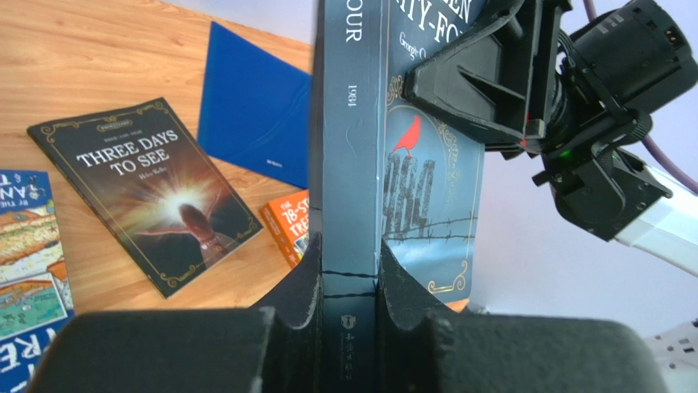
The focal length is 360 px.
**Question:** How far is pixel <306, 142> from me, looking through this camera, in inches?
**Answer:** It's 24.6 inches away.

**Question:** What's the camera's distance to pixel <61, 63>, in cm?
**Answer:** It's about 39.4 centimeters away.

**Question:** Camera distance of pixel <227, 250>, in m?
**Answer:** It's 0.406 meters away.

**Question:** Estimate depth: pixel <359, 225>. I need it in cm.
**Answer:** 10.4 centimeters or so.

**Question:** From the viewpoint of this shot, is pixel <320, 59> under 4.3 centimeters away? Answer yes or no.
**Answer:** No

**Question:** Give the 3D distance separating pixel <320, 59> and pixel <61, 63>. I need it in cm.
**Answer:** I get 44.4 centimeters.

